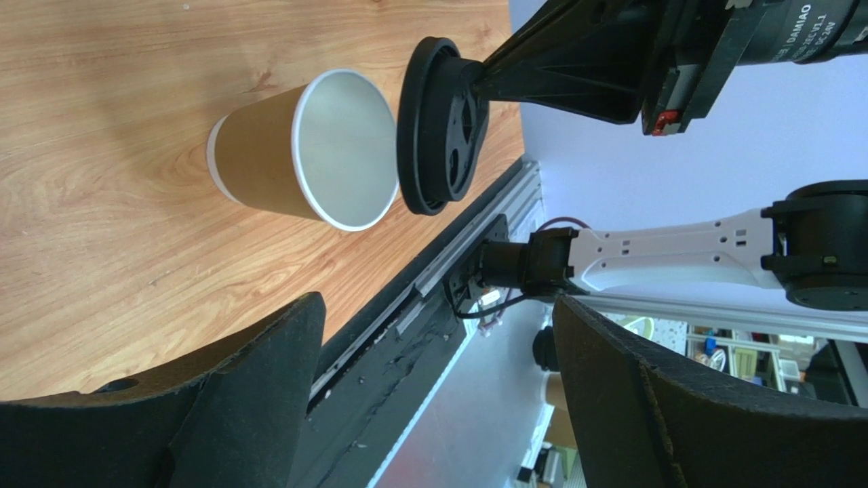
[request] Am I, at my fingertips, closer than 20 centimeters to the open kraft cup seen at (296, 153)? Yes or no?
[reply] Yes.
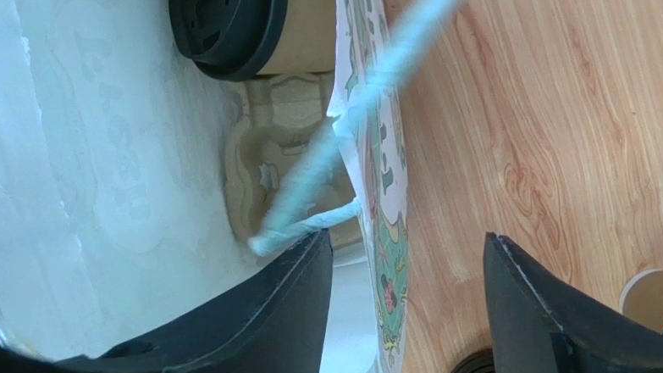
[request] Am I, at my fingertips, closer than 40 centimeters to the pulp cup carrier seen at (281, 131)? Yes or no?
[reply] Yes.
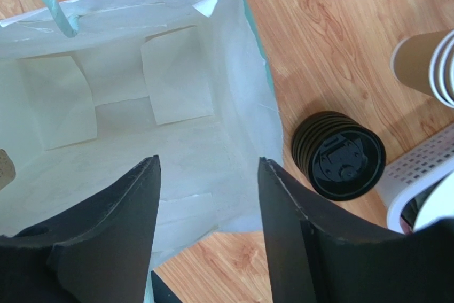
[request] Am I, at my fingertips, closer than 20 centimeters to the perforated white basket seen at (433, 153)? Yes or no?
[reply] No.
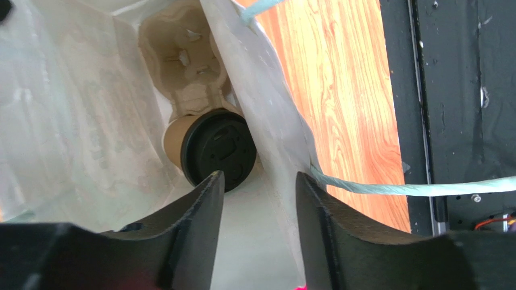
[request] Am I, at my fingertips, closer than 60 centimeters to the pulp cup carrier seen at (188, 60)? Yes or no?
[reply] Yes.
